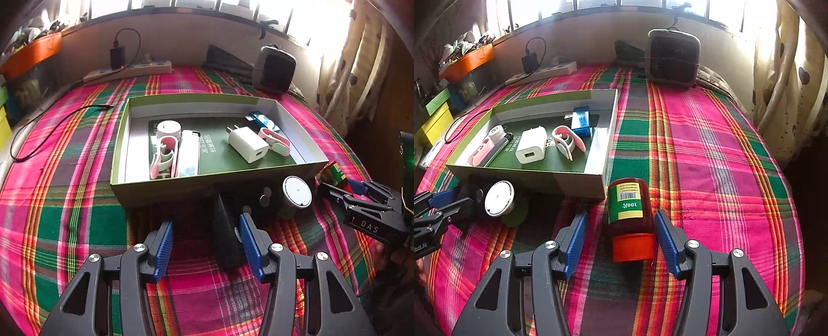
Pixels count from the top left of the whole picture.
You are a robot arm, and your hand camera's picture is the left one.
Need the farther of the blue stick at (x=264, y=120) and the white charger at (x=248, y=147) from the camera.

That's the blue stick.

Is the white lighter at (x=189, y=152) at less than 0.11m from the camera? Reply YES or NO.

NO

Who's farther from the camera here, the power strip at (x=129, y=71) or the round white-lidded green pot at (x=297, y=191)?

The power strip is the farther one.

